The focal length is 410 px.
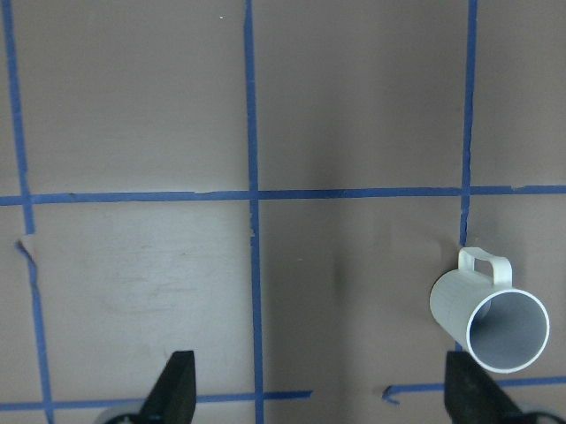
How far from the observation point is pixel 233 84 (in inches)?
16.97

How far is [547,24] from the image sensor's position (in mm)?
446

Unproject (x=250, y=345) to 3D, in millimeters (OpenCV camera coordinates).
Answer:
(-42, 155, 471)

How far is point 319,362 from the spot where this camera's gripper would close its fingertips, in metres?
0.343

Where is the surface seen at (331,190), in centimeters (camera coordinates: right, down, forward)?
(4.9, -2.3, 45.4)

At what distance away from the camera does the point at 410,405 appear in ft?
1.631

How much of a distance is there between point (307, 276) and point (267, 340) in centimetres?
8.8

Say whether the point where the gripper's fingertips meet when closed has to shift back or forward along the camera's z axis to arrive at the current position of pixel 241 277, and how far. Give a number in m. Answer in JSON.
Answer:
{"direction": "forward", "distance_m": 0.300}

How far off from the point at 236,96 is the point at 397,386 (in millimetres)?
386

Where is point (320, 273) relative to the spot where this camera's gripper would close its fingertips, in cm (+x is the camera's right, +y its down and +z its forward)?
(2.7, 1.2, 30.6)

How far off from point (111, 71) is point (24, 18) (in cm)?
9.7

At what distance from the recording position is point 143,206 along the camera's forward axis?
44.1 centimetres

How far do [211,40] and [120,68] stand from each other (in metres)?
0.098

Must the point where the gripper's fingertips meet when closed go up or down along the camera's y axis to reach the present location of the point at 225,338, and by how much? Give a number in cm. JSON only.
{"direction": "down", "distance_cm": 8.8}

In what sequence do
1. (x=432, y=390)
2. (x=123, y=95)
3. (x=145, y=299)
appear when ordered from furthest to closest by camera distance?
(x=432, y=390), (x=145, y=299), (x=123, y=95)

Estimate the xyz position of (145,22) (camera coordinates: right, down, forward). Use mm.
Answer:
(-144, -193, 416)

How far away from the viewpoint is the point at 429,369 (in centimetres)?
49.3

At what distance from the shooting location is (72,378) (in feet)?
1.512

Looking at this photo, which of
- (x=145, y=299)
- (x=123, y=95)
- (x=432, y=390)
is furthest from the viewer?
(x=432, y=390)

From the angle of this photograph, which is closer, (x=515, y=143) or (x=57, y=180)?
(x=57, y=180)

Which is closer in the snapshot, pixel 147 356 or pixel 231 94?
pixel 231 94

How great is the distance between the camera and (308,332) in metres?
0.475

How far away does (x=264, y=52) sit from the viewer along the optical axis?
42.9 cm

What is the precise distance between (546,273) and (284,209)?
325mm

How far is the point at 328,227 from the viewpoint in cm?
46.0

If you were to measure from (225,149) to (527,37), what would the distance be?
35.3 cm

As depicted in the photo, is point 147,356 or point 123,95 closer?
point 123,95
